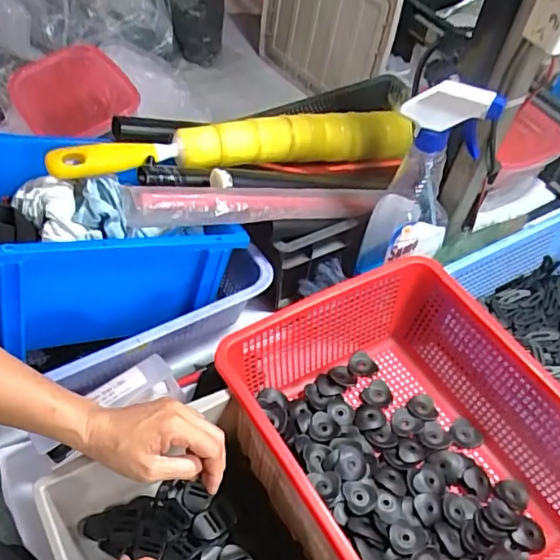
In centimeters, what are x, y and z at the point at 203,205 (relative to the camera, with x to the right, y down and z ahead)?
(-7.8, -6.9, 54.0)

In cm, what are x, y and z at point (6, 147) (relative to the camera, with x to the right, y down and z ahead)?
(-29.2, -13.6, 57.8)

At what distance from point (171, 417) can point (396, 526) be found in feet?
0.848

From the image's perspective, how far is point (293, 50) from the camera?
119.3 centimetres

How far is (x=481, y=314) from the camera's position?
0.579 m

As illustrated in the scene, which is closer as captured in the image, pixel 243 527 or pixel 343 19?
pixel 243 527

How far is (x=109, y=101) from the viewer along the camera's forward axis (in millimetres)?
857

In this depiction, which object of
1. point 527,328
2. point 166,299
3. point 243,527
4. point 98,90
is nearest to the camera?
point 243,527

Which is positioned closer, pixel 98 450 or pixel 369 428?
pixel 98 450

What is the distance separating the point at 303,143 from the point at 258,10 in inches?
27.69

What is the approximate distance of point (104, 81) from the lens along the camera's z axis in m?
0.867

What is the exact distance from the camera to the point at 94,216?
1.866ft

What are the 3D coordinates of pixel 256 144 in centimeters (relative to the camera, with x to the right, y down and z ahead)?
(-3.2, -16.0, 69.3)

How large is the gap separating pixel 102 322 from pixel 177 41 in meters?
0.722

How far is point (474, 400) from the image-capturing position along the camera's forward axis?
60.3cm

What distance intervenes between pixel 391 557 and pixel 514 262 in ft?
1.328

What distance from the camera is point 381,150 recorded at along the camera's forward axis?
0.823 metres

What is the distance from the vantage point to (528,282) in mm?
722

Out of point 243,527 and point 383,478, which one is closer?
point 243,527

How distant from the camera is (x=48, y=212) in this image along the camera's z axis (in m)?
0.566

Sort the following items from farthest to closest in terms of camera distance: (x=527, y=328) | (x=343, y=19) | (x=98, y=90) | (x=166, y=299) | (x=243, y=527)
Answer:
(x=343, y=19), (x=98, y=90), (x=527, y=328), (x=166, y=299), (x=243, y=527)

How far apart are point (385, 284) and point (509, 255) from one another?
189 mm

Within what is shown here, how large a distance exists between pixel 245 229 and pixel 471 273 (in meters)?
0.274
